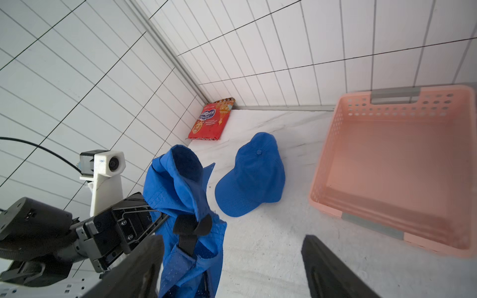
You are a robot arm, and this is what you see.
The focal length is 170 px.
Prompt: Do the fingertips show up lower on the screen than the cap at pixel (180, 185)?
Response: Yes.

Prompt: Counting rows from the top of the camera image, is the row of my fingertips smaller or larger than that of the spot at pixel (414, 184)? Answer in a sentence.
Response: The row number is larger for the fingertips.

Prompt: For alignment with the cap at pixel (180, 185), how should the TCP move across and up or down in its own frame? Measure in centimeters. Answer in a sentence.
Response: Move the gripper 6.0 cm to the left and 3.3 cm down.

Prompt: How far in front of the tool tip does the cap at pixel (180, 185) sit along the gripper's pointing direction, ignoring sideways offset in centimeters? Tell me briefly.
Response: The cap at pixel (180, 185) is 9.1 cm ahead.

